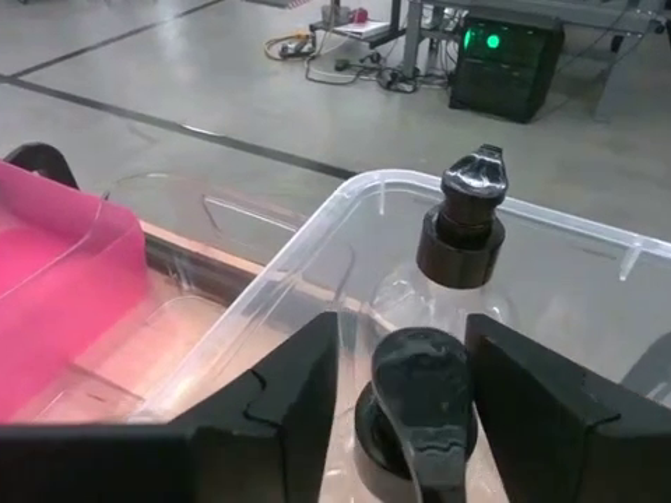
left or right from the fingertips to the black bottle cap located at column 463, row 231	right
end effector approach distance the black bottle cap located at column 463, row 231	5 cm
